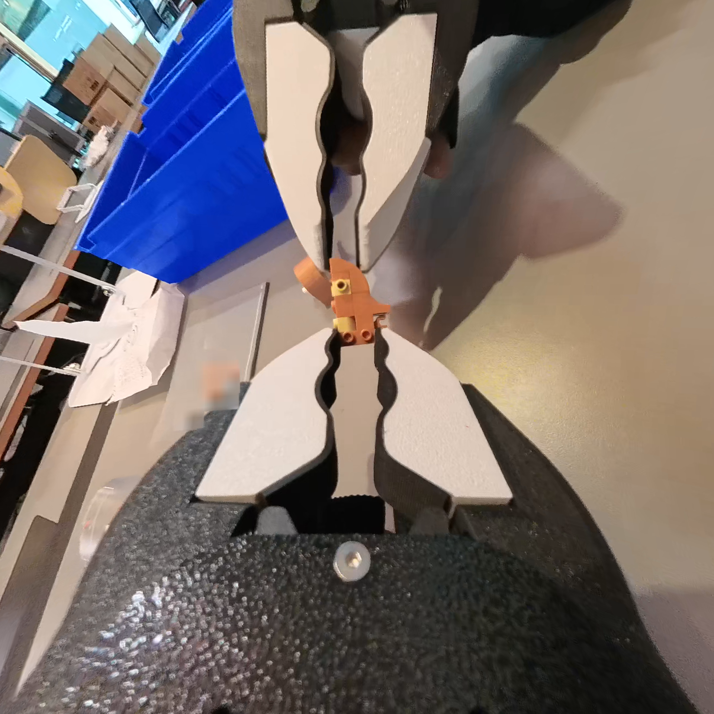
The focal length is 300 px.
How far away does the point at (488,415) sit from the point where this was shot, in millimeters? 82 millimeters
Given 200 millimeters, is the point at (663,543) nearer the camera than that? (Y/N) Y
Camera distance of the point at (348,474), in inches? 7.1 inches
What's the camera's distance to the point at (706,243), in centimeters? 12.9 centimeters
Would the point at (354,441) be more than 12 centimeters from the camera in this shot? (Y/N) Y
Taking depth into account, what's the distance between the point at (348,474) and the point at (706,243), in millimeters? 202 millimeters
